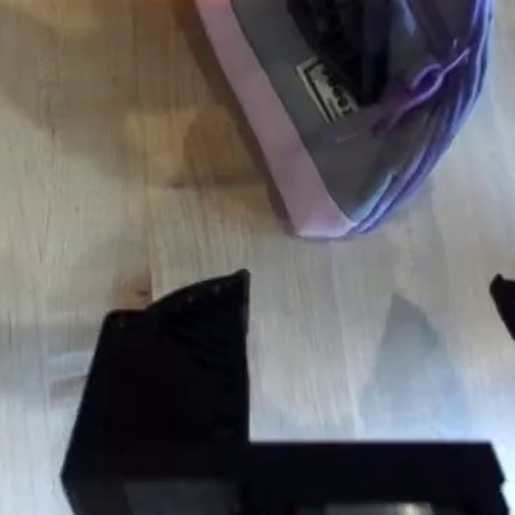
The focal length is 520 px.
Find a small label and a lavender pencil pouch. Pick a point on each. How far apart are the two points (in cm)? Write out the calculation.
Small label: at (335, 102), depth: about 22.4 cm
Lavender pencil pouch: at (354, 72), depth: about 21.8 cm
Gap in the image plane: about 1.2 cm
Depth gap = 22.4 - 21.8 = 0.6 cm
Straight-line distance = sqrt(gap in the image plane^2 + depth gap^2) = sqrt(1.2^2 + 0.6^2) = 1.3 cm
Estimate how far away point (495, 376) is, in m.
0.282
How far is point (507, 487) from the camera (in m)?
0.271
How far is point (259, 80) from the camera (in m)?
0.238
